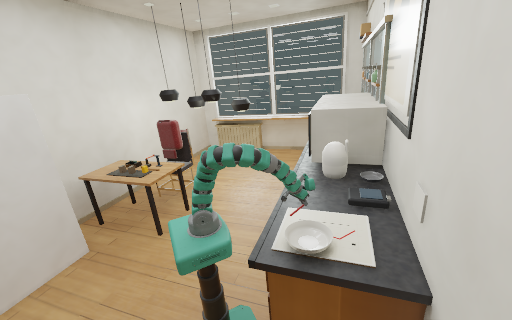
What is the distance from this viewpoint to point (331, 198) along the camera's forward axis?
1769mm

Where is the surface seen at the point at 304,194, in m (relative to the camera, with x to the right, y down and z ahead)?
(0.253, 0.180, 1.227)

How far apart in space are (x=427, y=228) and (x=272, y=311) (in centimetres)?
94.2

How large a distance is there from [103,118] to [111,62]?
0.939 meters

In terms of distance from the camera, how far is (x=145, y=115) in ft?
14.912

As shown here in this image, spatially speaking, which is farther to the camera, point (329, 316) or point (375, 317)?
point (329, 316)

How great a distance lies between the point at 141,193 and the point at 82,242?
155.0 centimetres

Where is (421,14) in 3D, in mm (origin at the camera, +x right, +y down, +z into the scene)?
(853, -750, 1213)

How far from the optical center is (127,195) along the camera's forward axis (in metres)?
4.191

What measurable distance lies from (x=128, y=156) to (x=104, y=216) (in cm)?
111.0

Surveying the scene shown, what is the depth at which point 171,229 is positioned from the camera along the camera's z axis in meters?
1.286

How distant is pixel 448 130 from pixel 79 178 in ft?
12.606

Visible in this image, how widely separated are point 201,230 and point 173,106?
465.5cm

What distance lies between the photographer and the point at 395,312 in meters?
1.097

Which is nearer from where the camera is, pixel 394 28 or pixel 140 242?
pixel 394 28

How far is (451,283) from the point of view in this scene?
2.673 ft

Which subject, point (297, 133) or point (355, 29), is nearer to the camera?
point (355, 29)

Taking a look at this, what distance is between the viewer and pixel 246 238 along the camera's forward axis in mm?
2829

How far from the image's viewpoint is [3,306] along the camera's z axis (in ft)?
6.991

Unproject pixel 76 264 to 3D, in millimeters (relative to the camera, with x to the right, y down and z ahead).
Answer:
(-2026, 1179, 2655)

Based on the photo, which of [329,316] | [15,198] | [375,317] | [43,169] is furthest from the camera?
[43,169]

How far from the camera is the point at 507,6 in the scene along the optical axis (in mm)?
584

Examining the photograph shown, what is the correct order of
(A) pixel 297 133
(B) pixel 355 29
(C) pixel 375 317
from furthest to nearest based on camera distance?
(A) pixel 297 133 > (B) pixel 355 29 > (C) pixel 375 317
